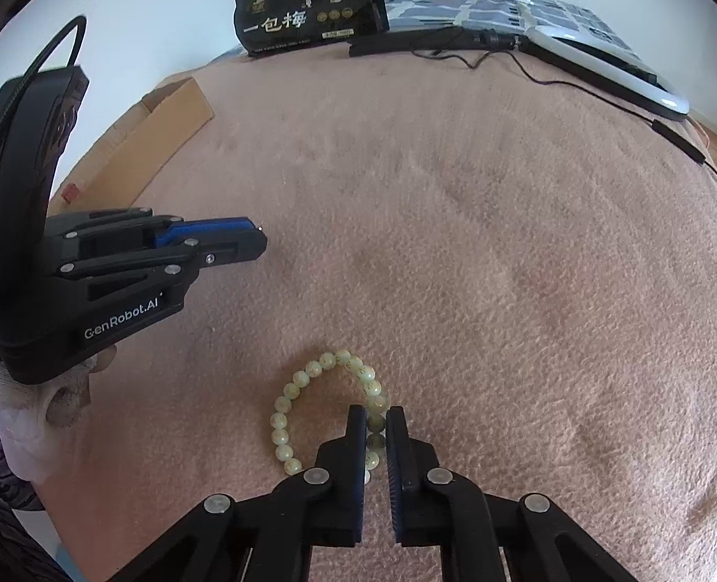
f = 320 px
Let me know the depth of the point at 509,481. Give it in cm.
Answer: Somewhere near 10.1 centimetres.
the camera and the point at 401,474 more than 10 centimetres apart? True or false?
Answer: false
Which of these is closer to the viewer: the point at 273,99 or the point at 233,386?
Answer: The point at 233,386 is closest.
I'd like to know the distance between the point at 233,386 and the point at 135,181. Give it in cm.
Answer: Approximately 27.0 centimetres.
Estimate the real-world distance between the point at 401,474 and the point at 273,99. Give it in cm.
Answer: Around 36.5 centimetres, point to point.
